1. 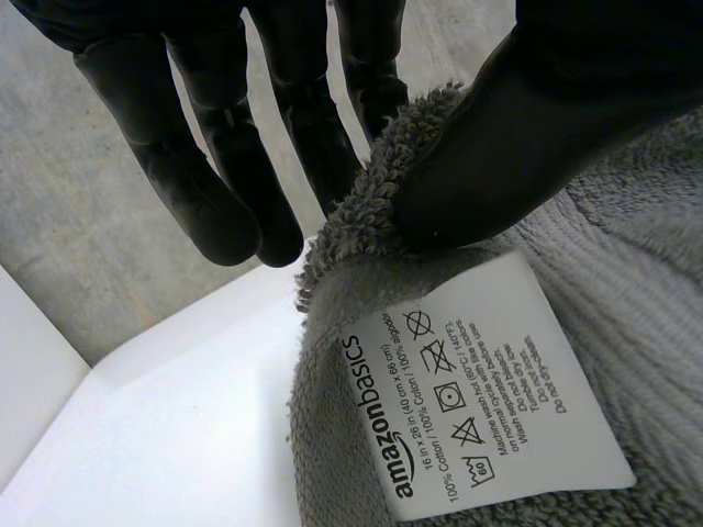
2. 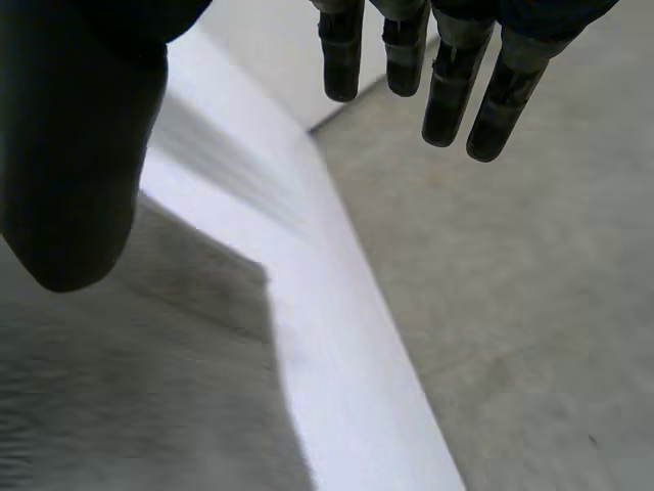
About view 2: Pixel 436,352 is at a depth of 23.7 inches.
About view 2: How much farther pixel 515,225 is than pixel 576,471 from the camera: 5.1 inches.
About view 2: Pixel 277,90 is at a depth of 30.3 inches.
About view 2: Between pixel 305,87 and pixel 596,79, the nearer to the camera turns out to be pixel 596,79.
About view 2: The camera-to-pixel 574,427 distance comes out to 19.2 inches.
